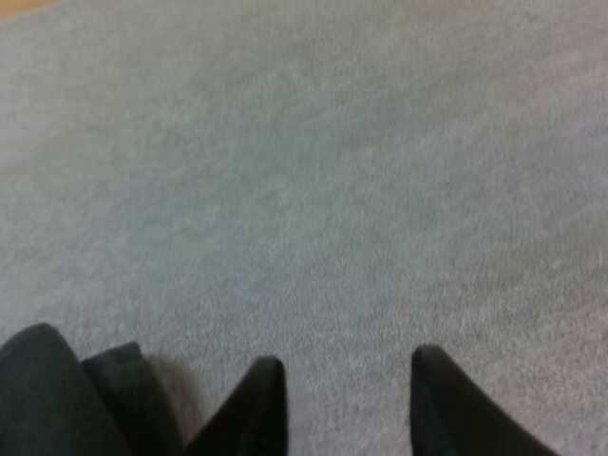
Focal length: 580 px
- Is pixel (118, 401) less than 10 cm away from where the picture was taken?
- No
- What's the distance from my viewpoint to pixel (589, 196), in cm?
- Around 41.2 cm
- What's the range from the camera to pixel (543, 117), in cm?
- Around 43.8 cm
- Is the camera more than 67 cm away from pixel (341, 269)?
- No
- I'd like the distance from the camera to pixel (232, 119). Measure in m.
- Around 0.430 m
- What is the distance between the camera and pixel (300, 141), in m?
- Around 0.425 m
